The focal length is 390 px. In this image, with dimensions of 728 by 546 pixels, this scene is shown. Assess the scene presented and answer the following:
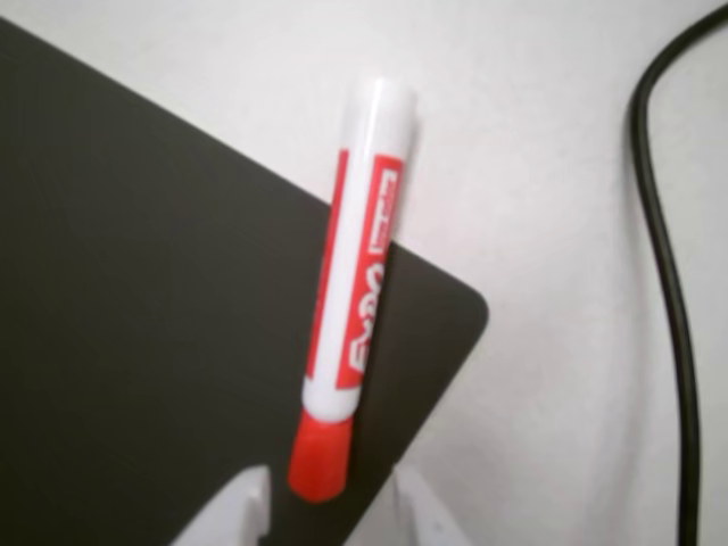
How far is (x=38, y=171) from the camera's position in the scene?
11.4cm

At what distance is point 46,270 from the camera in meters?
0.119

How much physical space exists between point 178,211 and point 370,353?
68 millimetres

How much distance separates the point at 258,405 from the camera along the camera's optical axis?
0.394 feet

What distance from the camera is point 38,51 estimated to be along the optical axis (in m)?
0.106

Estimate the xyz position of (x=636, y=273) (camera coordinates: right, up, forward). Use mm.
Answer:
(77, 1, 112)

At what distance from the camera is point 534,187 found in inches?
4.27

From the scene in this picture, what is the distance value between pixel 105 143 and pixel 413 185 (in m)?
0.087

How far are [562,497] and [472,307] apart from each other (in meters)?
0.071

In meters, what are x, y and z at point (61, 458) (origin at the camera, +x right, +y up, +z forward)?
(-0.100, -0.060, 0.131)

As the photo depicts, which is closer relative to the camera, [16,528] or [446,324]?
[446,324]

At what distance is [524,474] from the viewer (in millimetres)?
125

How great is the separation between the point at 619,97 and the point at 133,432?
0.559ft

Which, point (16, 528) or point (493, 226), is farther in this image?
point (16, 528)

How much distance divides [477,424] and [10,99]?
16.7 cm

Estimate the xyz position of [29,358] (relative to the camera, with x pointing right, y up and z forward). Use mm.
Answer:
(-107, -26, 126)

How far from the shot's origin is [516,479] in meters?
0.125

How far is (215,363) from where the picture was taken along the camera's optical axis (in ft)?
0.388

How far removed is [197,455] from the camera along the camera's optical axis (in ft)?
0.408

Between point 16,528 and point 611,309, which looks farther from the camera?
point 16,528

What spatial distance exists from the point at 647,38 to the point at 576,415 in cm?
10.6
